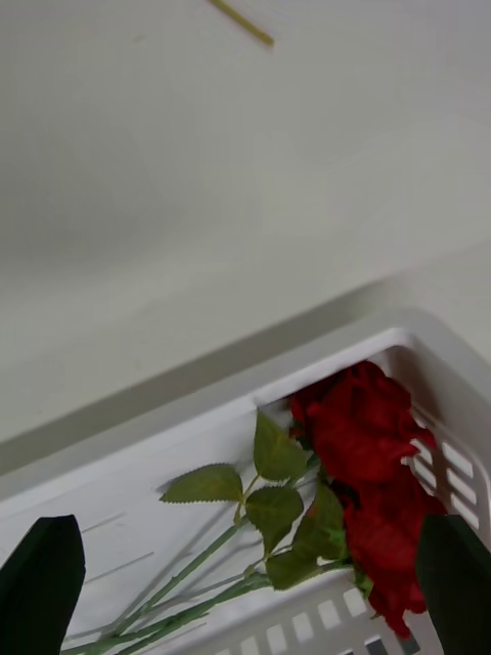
The red flowers at column 369, row 449 — depth? Roughly is fine. Around 220 millimeters.
What's the z-distance of the spot at column 145, row 306 from the camera? Roughly is fine. I'd estimate 237 millimeters.
Under 590 millimeters from the camera, the spot at column 214, row 339? Yep
Which is further into the scene, the spot at column 57, row 73 or the spot at column 383, row 189? The spot at column 383, row 189 is further away.
What's the range from the camera to the spot at column 321, row 455? Roughly is fine. Roughly 240 millimeters.
